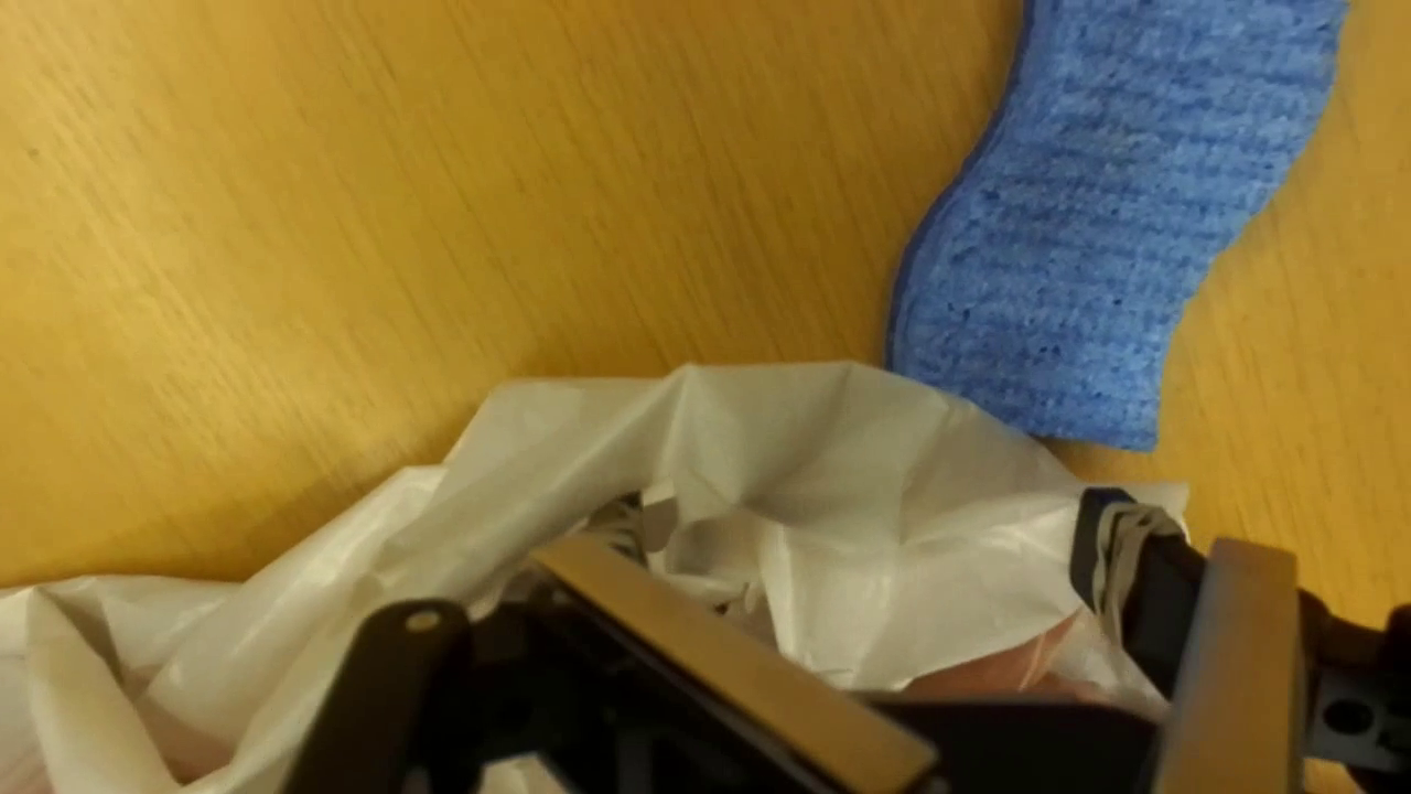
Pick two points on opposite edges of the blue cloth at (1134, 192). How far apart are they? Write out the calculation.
Actual size ≈ 6.0 cm
Edges: (988, 122), (1235, 241)
Apparent size = √((1235 - 988)² + (241 - 122)²) = 274 px
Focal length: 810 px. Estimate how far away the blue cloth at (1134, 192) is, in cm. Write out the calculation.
Depth = focal length × actual size / apparent size = 810 × 6.0 / 274 = 17.7 cm
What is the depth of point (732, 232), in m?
0.204
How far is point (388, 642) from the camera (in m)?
0.099
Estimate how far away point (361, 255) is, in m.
0.211
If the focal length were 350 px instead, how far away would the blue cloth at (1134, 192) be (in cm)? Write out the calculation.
Depth = focal length × actual size / apparent size = 350 × 6.0 / 274 = 7.7 cm
